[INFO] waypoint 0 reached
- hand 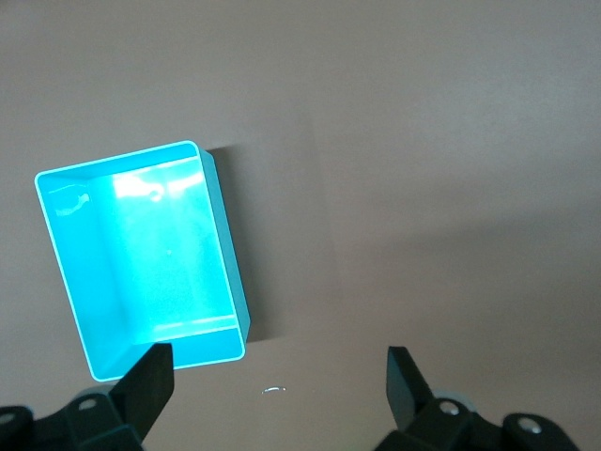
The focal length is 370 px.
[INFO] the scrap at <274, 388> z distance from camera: 65.1 cm
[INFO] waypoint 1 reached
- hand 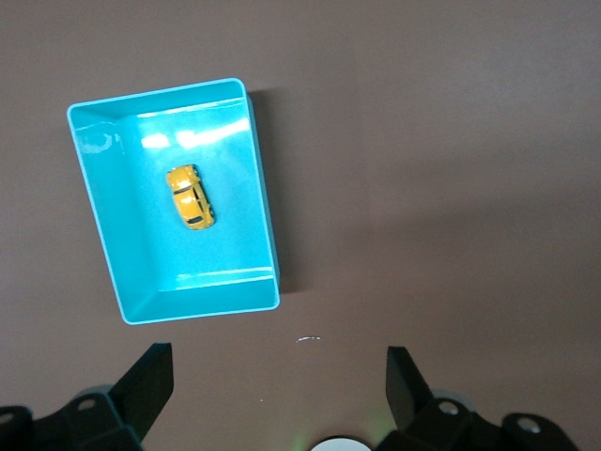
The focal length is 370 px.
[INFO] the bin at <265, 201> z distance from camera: 55.5 cm
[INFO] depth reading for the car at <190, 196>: 56.0 cm
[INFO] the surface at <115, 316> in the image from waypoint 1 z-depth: 65.8 cm
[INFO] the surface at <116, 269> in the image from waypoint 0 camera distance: 63.4 cm
